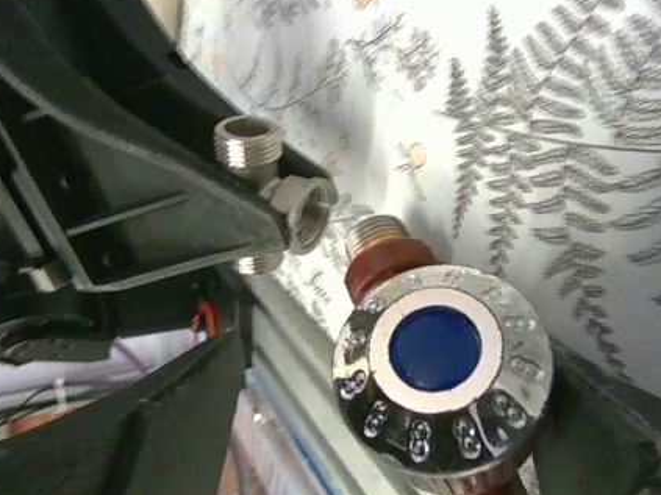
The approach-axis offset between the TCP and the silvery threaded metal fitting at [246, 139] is 7 centimeters.
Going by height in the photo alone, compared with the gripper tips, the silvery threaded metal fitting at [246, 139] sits higher.
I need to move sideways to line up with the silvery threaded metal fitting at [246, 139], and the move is 4 centimeters left.
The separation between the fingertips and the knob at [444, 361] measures 4 centimeters.
